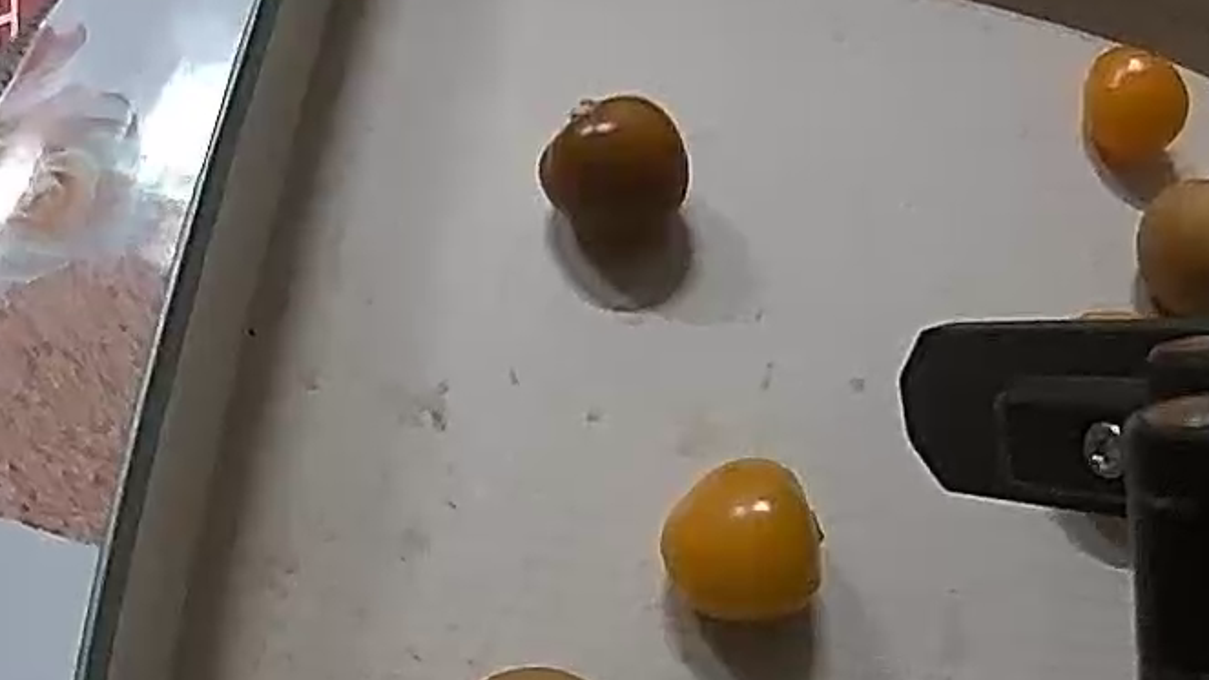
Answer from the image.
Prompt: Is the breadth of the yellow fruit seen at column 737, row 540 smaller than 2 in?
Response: yes

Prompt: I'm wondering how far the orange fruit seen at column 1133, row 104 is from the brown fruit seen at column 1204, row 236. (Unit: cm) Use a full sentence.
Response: The estimated distance from the orange fruit seen at column 1133, row 104 to the brown fruit seen at column 1204, row 236 is 3.4 cm.

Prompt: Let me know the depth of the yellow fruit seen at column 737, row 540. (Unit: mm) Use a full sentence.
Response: The range from the camera to the yellow fruit seen at column 737, row 540 is 140 mm.

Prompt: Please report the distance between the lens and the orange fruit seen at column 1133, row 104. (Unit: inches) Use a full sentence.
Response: The depth of the orange fruit seen at column 1133, row 104 is 6.8 in.

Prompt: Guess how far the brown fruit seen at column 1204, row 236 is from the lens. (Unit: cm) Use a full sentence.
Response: The distance between the lens and the brown fruit seen at column 1204, row 236 is 15.5 cm.

